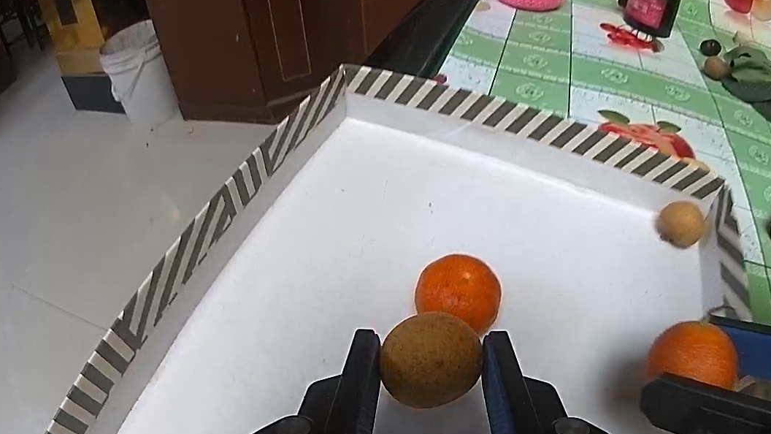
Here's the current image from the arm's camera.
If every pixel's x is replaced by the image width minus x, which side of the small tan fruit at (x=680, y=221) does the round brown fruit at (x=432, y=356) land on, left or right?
right

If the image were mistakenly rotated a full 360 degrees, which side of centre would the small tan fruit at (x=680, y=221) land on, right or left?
right

